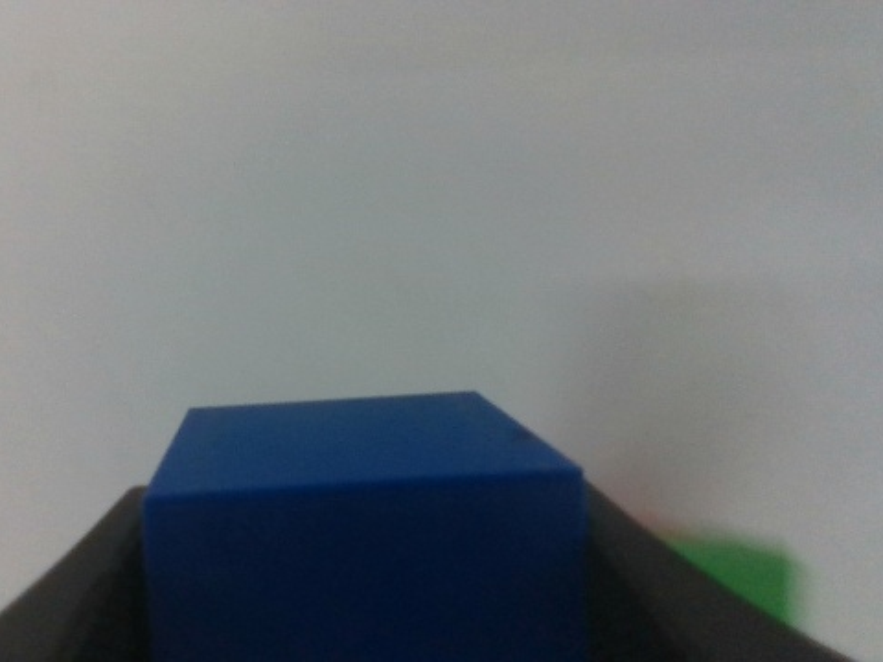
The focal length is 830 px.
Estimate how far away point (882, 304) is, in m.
0.345
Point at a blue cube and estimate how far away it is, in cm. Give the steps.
Position in the image: (365, 523)
Endpoints: (146, 527), (584, 527)
Apparent span = 584 - 146 = 438 px
Real span ≈ 5.4 cm
Depth = focal length · real span / apparent span = 830 · 5.4 / 438 = 10.2 cm
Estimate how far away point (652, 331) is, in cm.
34.4
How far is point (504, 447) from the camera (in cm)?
12.1
